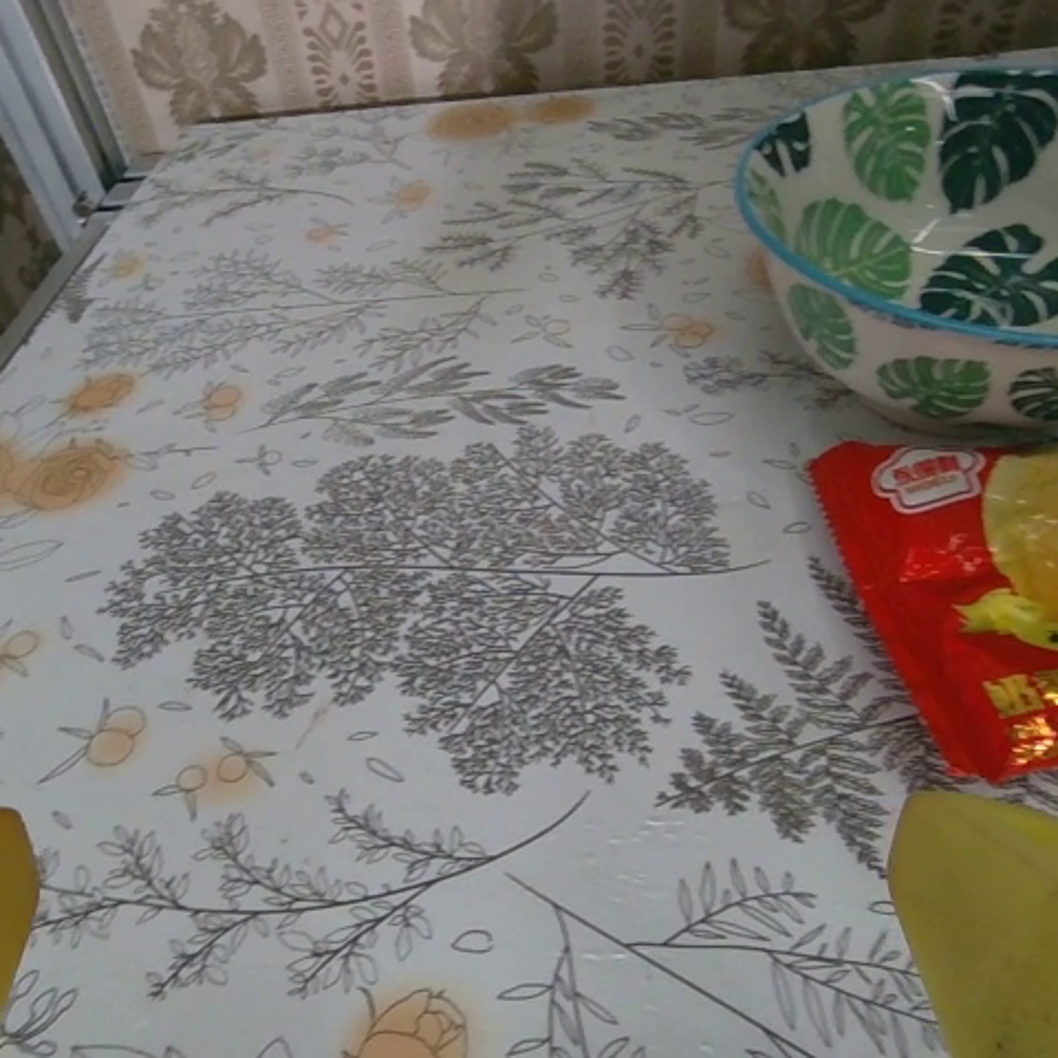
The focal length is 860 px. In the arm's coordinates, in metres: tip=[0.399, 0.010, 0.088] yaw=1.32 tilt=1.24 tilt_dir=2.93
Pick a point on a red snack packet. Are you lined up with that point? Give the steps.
Red snack packet: at (992, 560)
Where the gripper would land if lowered vertically: (514, 1029)
Error right in the image ≈ 0.103 m
Error up in the image ≈ 0.076 m
Image right, in the arm's axes = (cos(yaw), sin(yaw)) = (cos(1.32), sin(1.32)) = (0.248, 0.969)
Image up, in the arm's axes = (-sin(yaw), cos(yaw)) = (-0.969, 0.248)
Move = error right · image right + error up · image up = 0.103 · (0.248, 0.969) + 0.076 · (-0.969, 0.248) = (-0.048, 0.119) m
New position = tip + move = (0.399, 0.010) + (-0.048, 0.119) = (0.351, 0.129) m
Distance to move = √((-0.048)² + 0.119²) = 0.128 m
Lined up (within 0.02 m)? 0.128 ≥ 0.02, so no
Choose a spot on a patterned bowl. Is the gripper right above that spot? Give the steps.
Patterned bowl: at (948, 219)
Where the gripper would land if lowered vertically: (514, 1029)
Error right in the image ≈ 0.137 m
Error up in the image ≈ 0.190 m
Image right, in the arm's axes = (cos(yaw), sin(yaw)) = (cos(1.32), sin(1.32)) = (0.248, 0.969)
Image up, in the arm's axes = (-sin(yaw), cos(yaw)) = (-0.969, 0.248)
Move = error right · image right + error up · image up = 0.137 · (0.248, 0.969) + 0.190 · (-0.969, 0.248) = (-0.150, 0.180) m
New position = tip + move = (0.399, 0.010) + (-0.150, 0.180) = (0.249, 0.190) m
Distance to move = √((-0.150)² + 0.180²) = 0.234 m
Lined up (within 0.02 m)? 0.234 ≥ 0.02, so no
